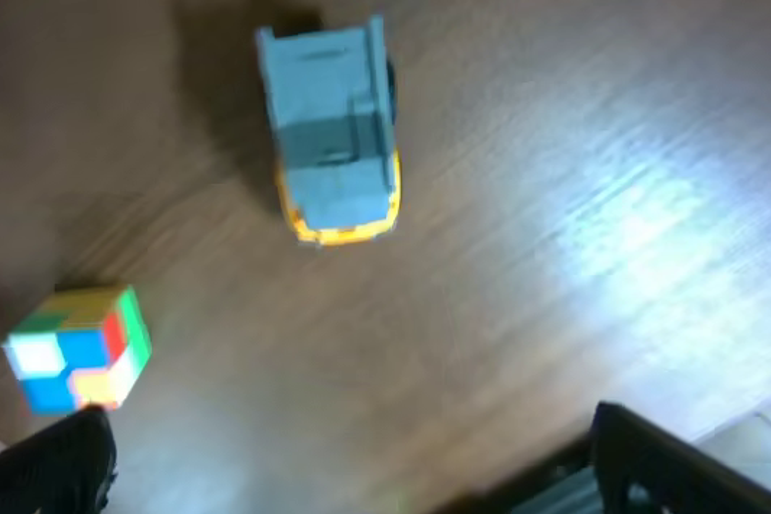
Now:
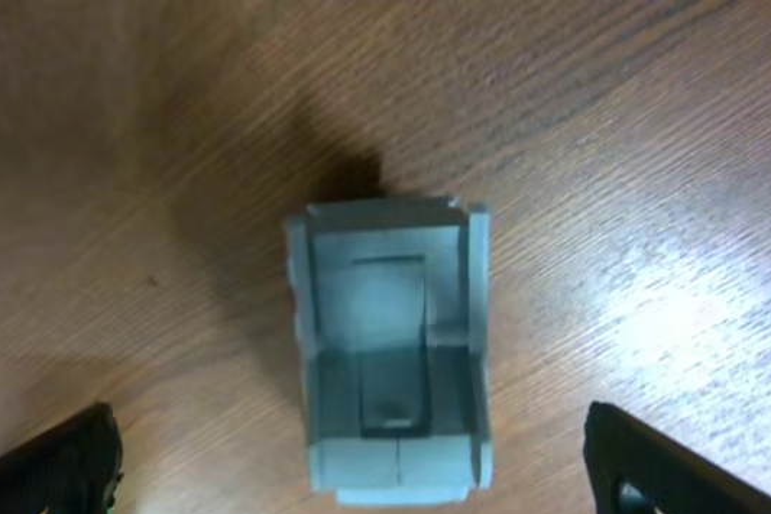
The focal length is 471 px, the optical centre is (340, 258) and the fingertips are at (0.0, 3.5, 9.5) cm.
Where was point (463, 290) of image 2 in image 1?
[372, 72]
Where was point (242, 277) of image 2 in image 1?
[228, 115]
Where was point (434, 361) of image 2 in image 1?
[360, 124]
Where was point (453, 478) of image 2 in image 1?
[374, 189]
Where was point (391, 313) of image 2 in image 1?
[329, 92]
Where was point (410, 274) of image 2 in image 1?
[338, 63]
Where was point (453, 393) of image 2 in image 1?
[372, 139]
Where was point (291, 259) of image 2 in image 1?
[262, 56]
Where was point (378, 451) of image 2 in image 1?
[326, 174]
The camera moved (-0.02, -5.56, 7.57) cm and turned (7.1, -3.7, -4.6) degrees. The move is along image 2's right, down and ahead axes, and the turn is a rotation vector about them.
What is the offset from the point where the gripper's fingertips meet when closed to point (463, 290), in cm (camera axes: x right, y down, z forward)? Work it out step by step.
Same point in image 1: (372, 72)
Lens distortion: small
Without the rotation = (372, 72) rotated by (-7.1, 3.7, 4.6) degrees = (413, 140)
Shift in y = 140 − 290 = -150 px
Pixels from centre = 140 − 258 = -118 px
Depth = (focal length × move down − pixels from centre × move ahead) / shift = (471 × (-5.56) − (-118) × 7.57) / (-150) = (-2618.76 − (-893.26)) / (-150) = -1725.5 / (-150) = 11.5 cm
Right of the camera = (x − centre x) × depth / focal length = (463 − 340) × 11.5 / 471 = 3.0 cm
Down from the camera = (y − centre y) × depth / focal length = (290 − 258) × 11.5 / 471 = 0.8 cm
Offset = (right, down, depth) − fingertips = (3.0, 0.8, 11.5) − (0.0, 3.5, 9.5) = (3.0, -2.7, 2.0) cm
Between the fingers? no
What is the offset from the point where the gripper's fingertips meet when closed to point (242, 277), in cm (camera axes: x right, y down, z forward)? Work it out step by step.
Same point in image 1: (228, 115)
Lens distortion: small
Without the rotation = (228, 115) rotated by (-7.1, 3.7, 4.6) degrees = (272, 171)
Shift in y = 171 − 277 = -106 px
Pixels from centre = 171 − 258 = -87 px
Depth = (focal length × move down − pixels from centre × move ahead) / shift = (471 × (-5.56) − (-87) × 7.57) / (-106) = (-2618.76 − (-658.59)) / (-106) = -1960.17 / (-106) = 18.5 cm
Right of the camera = (x − centre x) × depth / focal length = (242 − 340) × 18.5 / 471 = -3.8 cm
Down from the camera = (y − centre y) × depth / focal length = (277 − 258) × 18.5 / 471 = 0.7 cm
Offset = (right, down, depth) − fingertips = (-3.8, 0.7, 18.5) − (0.0, 3.5, 9.5) = (-3.8, -2.8, 9.0) cm
Between the fingers? no
